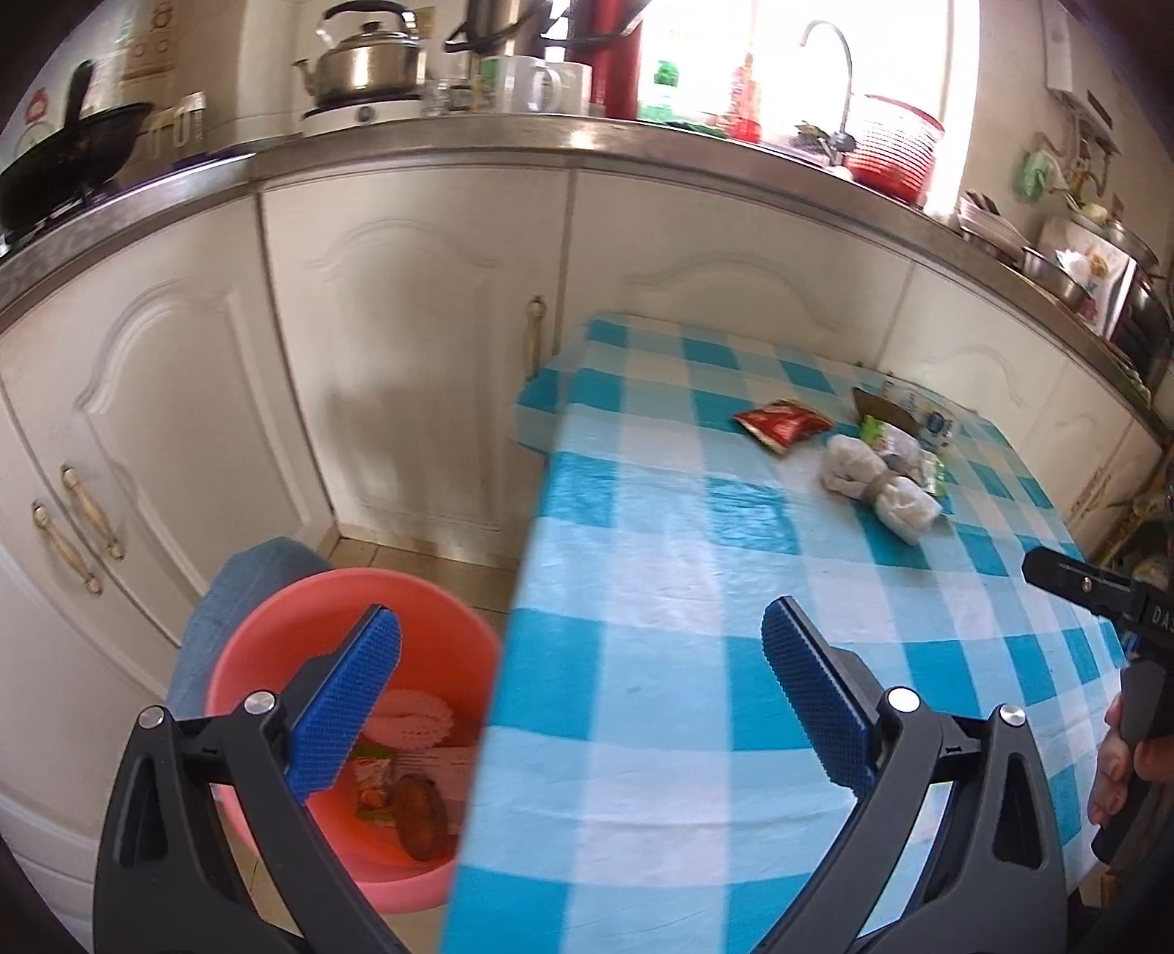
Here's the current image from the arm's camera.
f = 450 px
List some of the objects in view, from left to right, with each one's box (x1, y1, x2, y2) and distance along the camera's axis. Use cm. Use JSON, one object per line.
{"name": "pink plastic basin", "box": [206, 569, 501, 914], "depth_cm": 31.7}
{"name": "green snack packet", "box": [348, 738, 395, 823], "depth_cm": 34.6}
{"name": "brown potato", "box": [390, 773, 448, 861], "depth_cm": 30.6}
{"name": "red snack packet", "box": [732, 400, 834, 454], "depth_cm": 31.2}
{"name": "metal faucet", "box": [799, 19, 856, 165], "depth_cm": 55.6}
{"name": "green snack packet", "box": [860, 415, 946, 498], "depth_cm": 28.1}

